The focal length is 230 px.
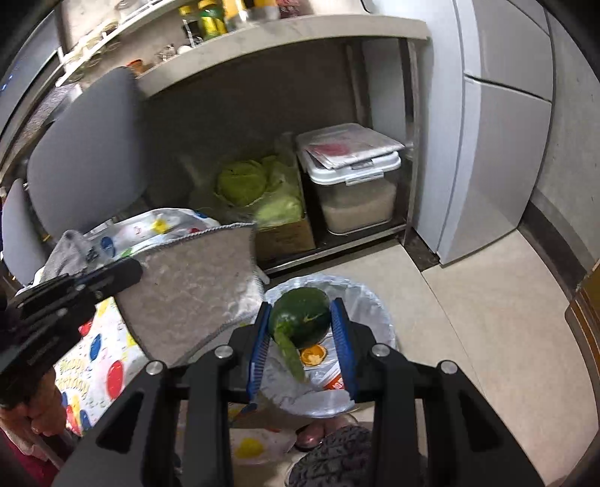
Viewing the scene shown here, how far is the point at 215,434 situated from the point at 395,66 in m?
0.745

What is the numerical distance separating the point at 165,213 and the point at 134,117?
0.186 m

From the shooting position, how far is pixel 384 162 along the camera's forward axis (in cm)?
54.4

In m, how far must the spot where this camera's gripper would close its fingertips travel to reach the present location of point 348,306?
0.342

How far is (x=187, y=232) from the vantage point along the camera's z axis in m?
0.408

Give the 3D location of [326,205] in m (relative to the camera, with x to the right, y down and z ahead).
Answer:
(0.079, -0.137, 0.655)

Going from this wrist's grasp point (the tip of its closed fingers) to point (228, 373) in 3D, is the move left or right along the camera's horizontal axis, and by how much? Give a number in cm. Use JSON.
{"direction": "left", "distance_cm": 2.6}

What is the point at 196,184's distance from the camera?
0.850 meters

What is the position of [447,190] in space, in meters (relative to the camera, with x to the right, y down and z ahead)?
(0.406, -0.172, 0.526)

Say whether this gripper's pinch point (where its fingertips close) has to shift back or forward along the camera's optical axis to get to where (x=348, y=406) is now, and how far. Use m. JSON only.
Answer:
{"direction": "forward", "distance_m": 0.153}

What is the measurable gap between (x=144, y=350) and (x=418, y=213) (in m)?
0.825

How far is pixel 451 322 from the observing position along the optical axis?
550 mm

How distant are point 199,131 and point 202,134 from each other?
0.056 feet

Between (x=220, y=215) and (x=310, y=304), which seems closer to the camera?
(x=310, y=304)

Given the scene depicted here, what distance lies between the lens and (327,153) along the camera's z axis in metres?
0.581

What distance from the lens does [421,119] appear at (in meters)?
0.497

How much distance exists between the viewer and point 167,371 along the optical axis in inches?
2.48

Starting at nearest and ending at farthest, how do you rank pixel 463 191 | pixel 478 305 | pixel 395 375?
1. pixel 395 375
2. pixel 463 191
3. pixel 478 305

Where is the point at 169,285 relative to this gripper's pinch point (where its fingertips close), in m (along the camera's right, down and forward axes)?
(-0.096, -0.013, 0.020)

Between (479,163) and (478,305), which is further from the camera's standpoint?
(478,305)

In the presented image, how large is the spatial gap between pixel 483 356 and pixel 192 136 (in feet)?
3.911

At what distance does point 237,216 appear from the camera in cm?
60.3

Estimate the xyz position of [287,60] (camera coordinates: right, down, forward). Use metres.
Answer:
(-0.042, -0.653, 0.583)

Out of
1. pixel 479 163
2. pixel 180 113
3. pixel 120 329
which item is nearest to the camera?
pixel 120 329

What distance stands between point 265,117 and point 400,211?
0.576m

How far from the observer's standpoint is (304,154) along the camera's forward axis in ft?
2.101
